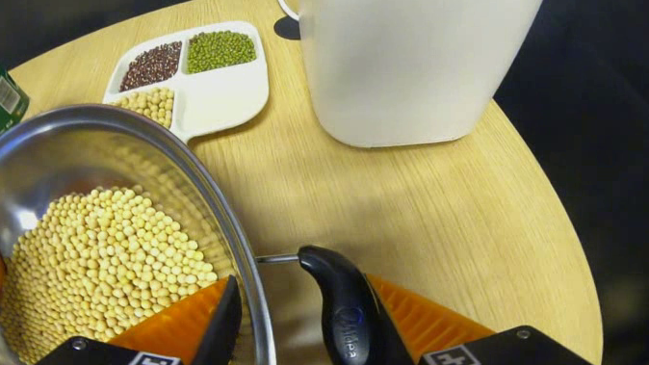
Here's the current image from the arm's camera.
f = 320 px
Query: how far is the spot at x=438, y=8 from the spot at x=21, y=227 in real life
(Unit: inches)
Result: 13.0 inches
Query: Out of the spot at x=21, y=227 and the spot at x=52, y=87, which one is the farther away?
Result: The spot at x=52, y=87
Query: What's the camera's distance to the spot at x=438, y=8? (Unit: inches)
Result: 4.4 inches
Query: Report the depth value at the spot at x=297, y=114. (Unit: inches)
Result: 9.2 inches
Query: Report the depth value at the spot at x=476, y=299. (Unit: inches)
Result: 6.6 inches
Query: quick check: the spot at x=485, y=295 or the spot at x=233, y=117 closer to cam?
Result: The spot at x=485, y=295
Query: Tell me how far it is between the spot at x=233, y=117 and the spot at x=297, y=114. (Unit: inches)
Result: 1.9 inches
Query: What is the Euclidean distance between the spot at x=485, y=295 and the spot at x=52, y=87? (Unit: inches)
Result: 19.4 inches
